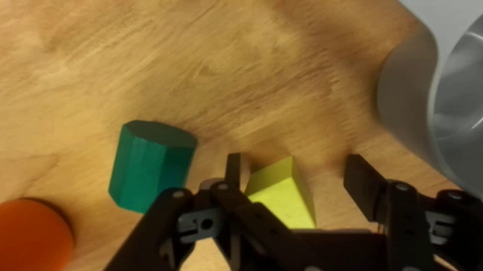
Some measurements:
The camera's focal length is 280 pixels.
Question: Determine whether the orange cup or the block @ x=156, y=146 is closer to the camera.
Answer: The block

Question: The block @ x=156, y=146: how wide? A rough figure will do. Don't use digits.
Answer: Four centimetres

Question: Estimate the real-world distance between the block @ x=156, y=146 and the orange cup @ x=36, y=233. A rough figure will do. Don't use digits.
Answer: Nine centimetres

